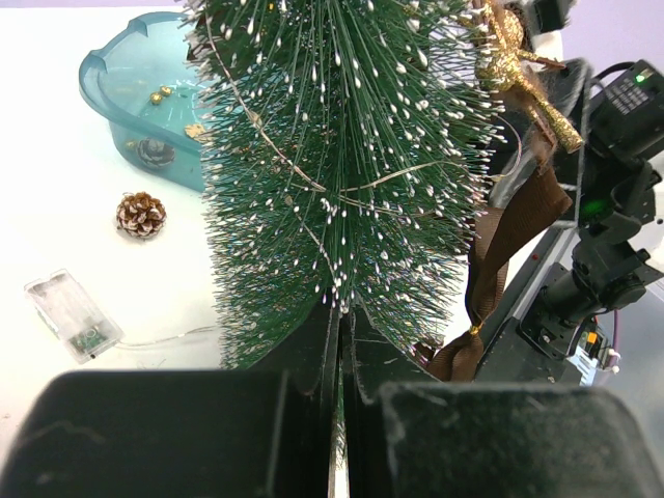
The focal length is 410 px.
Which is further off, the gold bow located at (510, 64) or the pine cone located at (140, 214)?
the pine cone
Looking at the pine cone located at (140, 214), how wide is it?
4.4 centimetres
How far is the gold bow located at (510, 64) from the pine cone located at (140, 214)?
35.1 centimetres
